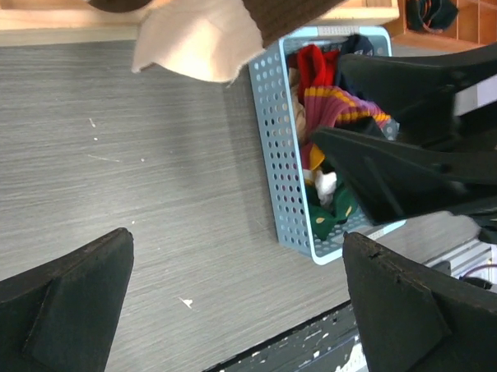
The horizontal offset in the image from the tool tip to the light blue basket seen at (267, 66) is 3.4 cm to the right.
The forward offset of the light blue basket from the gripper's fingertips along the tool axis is 31.9 cm.
